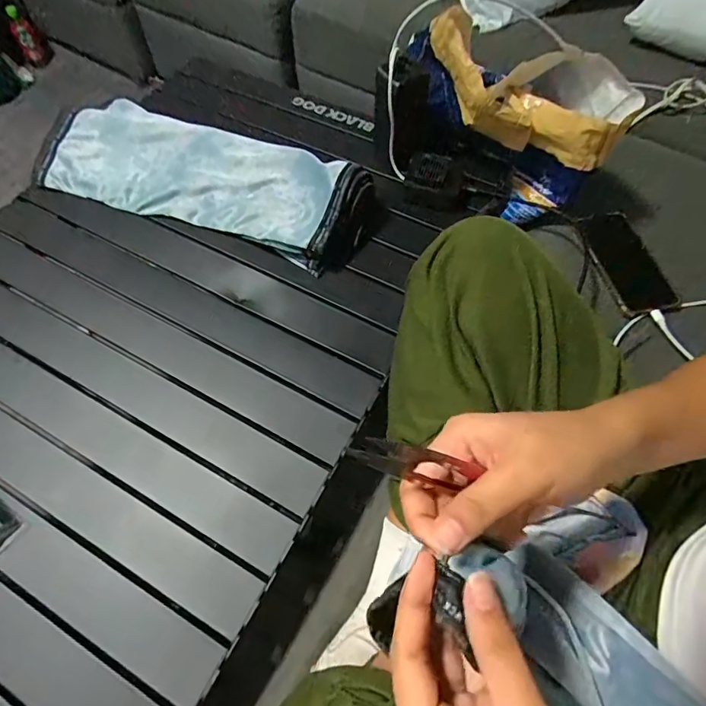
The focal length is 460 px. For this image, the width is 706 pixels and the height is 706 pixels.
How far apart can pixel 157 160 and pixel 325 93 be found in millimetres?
652

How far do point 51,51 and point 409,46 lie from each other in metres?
1.39

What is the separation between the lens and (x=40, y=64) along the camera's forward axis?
4.797 ft

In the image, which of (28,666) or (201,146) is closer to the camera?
(28,666)

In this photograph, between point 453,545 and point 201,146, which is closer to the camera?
point 453,545

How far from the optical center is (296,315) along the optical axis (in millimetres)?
552

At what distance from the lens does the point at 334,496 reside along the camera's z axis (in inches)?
18.17

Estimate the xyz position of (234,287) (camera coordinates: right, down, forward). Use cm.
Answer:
(-15.0, -8.2, 57.6)

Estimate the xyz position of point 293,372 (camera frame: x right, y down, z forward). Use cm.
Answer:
(-6.8, 2.2, 52.1)

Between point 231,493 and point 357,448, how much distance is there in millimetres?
135

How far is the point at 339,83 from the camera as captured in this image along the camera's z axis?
109.2cm

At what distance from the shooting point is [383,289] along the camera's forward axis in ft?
1.87

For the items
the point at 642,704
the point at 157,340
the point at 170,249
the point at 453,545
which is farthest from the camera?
the point at 170,249

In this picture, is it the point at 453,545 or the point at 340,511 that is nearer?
the point at 453,545

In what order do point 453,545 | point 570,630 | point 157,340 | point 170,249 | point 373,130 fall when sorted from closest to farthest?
point 453,545
point 570,630
point 157,340
point 170,249
point 373,130

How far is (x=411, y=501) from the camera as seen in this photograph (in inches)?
8.85

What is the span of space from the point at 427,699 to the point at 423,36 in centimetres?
74.4

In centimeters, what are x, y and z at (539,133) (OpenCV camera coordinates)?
(23.9, -28.2, 58.6)

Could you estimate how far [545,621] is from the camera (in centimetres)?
32.7

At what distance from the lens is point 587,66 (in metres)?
0.55

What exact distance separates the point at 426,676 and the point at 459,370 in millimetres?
267

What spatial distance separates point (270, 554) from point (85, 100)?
1.69 meters

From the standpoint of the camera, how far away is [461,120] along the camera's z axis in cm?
62.6
